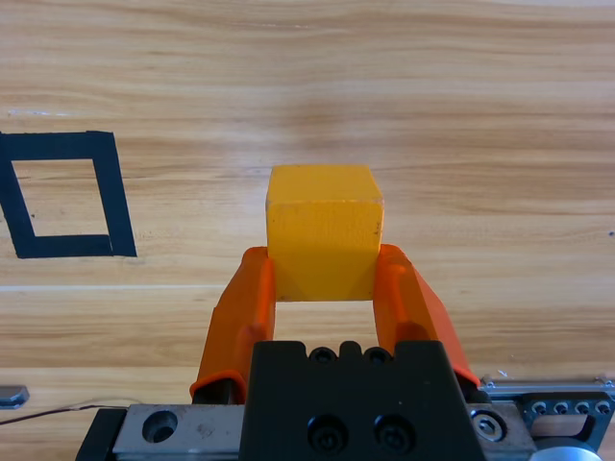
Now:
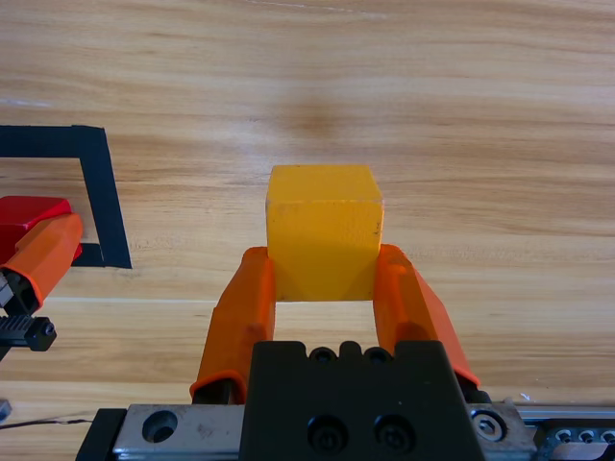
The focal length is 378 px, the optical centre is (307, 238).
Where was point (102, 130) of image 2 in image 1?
[111, 134]
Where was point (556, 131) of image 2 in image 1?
[500, 121]
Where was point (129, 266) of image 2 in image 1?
[134, 254]
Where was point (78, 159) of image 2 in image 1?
[91, 160]
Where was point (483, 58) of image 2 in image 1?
[429, 61]
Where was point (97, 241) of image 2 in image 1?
[107, 232]
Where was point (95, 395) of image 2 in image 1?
[105, 380]
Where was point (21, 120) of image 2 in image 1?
[44, 128]
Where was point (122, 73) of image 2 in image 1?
[128, 85]
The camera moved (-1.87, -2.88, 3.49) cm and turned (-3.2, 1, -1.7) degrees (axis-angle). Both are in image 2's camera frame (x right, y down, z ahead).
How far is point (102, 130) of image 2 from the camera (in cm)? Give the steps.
Same point in image 1: (111, 134)
Lens distortion: small
Corrected for the turn = (111, 134) rotated by (3.2, -1, 1.7) degrees = (103, 104)
Disparity in y = 104 - 130 = -26 px
Pixels from centre = 104 - 238 = -134 px
Depth = (focal length * move down - pixels from centre * move ahead) / disparity = (378 * (-2.88) - (-134) * 3.49) / (-26) = (-1088.64 - (-467.66)) / (-26) = -620.98 / (-26) = 23.9 cm
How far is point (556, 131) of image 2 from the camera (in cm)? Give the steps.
Same point in image 1: (500, 121)
Lens distortion: small
Corrected for the turn = (500, 121) rotated by (3.2, -1, 1.7) degrees = (499, 104)
Disparity in x = 499 - 556 = -57 px
Pixels from centre = 499 - 307 = 192 px
Depth = (focal length * move right - pixels from centre * move ahead) / disparity = (378 * (-1.87) - 192 * 3.49) / (-57) = (-706.86 - 670.08) / (-57) = -1376.94 / (-57) = 24.2 cm
